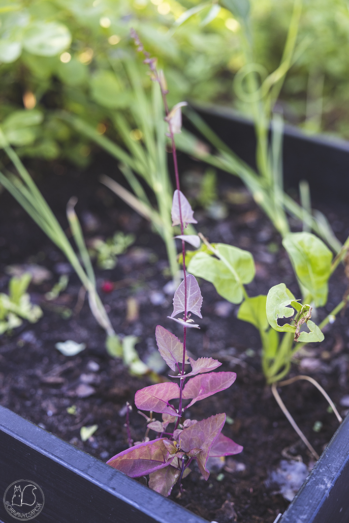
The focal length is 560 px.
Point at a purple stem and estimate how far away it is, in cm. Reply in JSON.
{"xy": [178, 186], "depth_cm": 40.3}
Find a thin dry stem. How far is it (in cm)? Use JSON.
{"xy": [292, 420], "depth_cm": 51.5}
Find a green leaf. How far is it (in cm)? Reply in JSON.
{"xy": [310, 263], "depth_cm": 47.9}
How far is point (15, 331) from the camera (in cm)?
62.3
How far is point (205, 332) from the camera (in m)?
0.62
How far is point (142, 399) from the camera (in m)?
0.40
